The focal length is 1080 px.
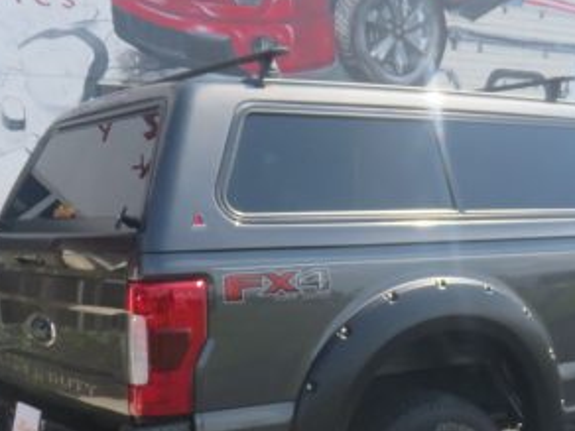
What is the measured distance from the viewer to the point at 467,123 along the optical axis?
446 cm

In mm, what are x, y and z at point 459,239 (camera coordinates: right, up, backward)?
(676, -93, -4185)

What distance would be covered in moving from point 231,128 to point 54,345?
1.05 meters

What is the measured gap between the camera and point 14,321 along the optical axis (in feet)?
14.6

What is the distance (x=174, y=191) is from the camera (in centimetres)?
361

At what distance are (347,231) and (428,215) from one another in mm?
424

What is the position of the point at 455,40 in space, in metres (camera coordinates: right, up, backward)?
(1.65, 1.72, -10.48)

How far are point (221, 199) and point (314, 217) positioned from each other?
370mm

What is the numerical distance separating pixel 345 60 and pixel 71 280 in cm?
608

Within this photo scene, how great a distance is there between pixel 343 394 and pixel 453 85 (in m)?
6.98

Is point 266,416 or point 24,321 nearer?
point 266,416

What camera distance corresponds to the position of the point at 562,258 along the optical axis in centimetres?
445

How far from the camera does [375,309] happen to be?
3840mm

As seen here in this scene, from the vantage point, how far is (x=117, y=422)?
3648 mm

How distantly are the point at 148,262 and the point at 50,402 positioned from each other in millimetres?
998

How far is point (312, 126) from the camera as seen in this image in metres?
4.04

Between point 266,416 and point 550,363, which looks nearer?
point 266,416

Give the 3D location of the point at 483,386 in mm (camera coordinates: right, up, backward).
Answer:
(818, -718, -4433)

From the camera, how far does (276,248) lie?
12.2 feet

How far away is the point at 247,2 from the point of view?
30.3ft
